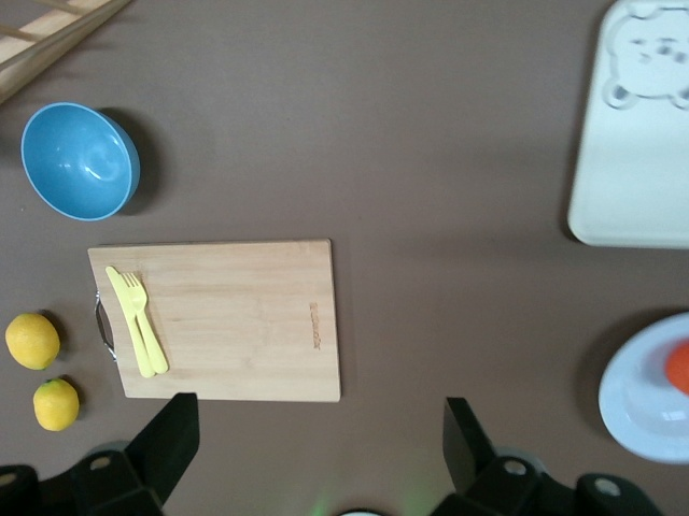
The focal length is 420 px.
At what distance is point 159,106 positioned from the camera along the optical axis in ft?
1.656

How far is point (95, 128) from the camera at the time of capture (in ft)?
1.638

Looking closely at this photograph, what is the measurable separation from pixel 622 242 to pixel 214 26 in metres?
0.545

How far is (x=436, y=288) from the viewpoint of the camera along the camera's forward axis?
1.794ft

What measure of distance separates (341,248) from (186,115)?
0.251 meters

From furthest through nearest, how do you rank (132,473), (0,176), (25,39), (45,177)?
(0,176) > (45,177) > (25,39) > (132,473)

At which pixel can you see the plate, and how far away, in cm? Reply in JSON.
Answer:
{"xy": [646, 399], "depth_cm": 56.0}

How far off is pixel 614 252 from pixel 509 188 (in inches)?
6.11

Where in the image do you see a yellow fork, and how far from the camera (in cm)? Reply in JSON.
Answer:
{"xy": [154, 349], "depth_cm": 59.3}

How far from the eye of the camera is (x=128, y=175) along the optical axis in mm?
518

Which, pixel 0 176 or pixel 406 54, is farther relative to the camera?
pixel 0 176

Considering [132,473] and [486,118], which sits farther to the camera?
[486,118]

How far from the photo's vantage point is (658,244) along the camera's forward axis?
50.1 centimetres

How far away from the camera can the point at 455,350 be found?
0.572 m

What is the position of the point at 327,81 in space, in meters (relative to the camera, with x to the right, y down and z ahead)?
(-0.023, -0.209, 0.479)

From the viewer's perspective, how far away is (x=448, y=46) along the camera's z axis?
0.457 m

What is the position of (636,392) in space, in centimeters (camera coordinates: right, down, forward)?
(38.8, 17.5, 55.5)

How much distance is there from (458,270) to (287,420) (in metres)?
0.342

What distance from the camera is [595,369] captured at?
0.565 meters
